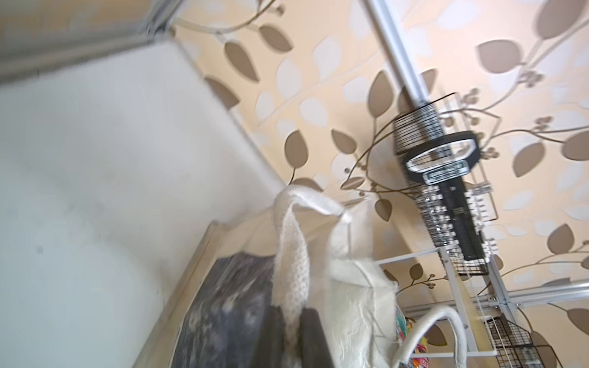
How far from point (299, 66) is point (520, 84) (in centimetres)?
46.7

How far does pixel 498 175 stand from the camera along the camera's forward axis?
2.063 feet

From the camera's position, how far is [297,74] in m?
0.600

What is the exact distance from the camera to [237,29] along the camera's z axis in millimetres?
574

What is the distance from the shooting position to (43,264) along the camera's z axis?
0.279m

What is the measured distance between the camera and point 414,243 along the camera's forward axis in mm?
805

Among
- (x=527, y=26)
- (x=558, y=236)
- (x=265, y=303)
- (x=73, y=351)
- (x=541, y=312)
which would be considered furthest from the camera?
(x=541, y=312)

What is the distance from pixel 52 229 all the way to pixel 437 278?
1.005 metres

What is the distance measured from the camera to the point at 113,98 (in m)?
0.414

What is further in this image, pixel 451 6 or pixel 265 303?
pixel 451 6

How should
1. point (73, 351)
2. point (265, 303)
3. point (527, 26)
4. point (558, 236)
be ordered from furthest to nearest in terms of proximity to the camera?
point (558, 236) > point (527, 26) > point (73, 351) > point (265, 303)

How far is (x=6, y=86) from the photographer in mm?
308

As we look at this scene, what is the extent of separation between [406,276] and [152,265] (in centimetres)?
83.1

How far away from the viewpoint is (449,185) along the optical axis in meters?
0.497

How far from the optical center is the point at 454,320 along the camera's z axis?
1.047 feet

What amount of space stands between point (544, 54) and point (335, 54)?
0.402 m

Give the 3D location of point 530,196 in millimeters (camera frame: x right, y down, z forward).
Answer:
(603, 29, 640)

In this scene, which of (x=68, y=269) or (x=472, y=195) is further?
(x=472, y=195)

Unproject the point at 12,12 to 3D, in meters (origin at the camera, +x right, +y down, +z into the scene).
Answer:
(-0.373, -0.213, 0.327)

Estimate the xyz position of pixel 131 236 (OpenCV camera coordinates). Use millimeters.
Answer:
(-236, 70, 361)

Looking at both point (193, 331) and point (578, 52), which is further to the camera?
point (578, 52)

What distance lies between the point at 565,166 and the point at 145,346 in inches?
35.37

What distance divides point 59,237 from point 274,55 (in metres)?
0.507
